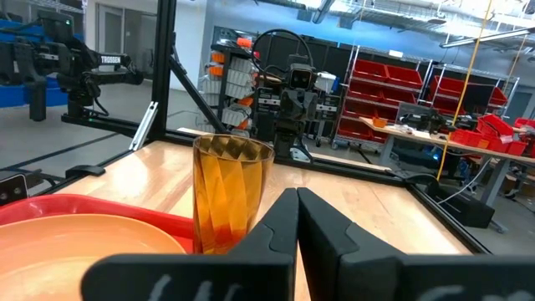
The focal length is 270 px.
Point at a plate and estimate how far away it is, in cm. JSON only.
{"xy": [53, 246], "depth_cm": 28.8}
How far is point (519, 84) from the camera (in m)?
4.280
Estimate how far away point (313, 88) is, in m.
0.596
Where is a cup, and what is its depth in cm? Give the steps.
Pixel: (226, 149)
Edges: (194, 194), (262, 194)
Size in pixels = 262 - 194 = 68 px
Real size ≈ 7.2 cm
Distance from the camera = focal length · real size / size in pixels = 270 · 7.2 / 68 = 28.6 cm
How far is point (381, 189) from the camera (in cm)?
69.6
